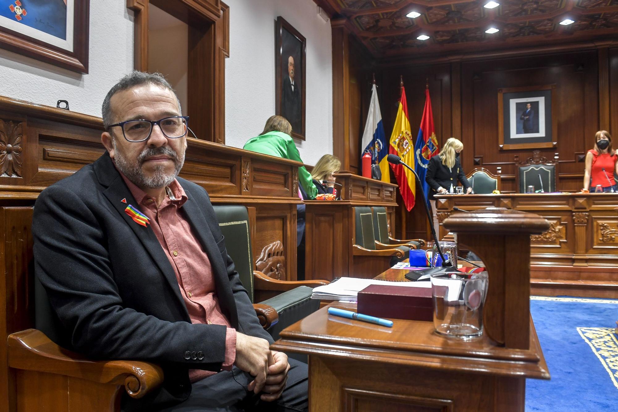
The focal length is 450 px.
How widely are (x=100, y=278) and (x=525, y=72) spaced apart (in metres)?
7.85

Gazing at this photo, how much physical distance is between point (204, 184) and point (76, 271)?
823 millimetres

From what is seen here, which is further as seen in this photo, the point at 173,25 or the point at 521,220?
the point at 173,25

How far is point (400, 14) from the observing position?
19.6 feet

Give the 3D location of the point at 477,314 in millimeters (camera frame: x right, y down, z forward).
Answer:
(293, 188, 779)

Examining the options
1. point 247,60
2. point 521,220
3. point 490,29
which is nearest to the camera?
point 521,220

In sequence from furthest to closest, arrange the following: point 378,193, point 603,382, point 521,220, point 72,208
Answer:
point 378,193, point 603,382, point 72,208, point 521,220

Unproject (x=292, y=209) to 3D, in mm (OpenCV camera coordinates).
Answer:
(-93, 21, 2473)

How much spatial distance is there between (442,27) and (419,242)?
3828 mm

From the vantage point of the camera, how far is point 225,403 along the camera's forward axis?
3.48 feet

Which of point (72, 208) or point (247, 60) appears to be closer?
point (72, 208)

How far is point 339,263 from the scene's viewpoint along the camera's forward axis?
3.49 metres

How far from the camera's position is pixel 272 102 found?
4387 millimetres

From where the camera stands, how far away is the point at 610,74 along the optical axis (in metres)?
6.87

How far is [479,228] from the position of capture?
0.71m

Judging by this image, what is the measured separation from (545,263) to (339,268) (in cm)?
261

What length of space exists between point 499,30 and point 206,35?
16.3ft

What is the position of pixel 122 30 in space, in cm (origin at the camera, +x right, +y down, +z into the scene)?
(-108, -102, 261)

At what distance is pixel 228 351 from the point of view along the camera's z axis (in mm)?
1027

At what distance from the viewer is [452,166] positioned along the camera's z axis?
637cm

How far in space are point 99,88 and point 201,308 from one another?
1786 mm

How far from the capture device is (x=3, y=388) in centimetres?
102

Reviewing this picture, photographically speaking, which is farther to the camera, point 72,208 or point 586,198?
point 586,198
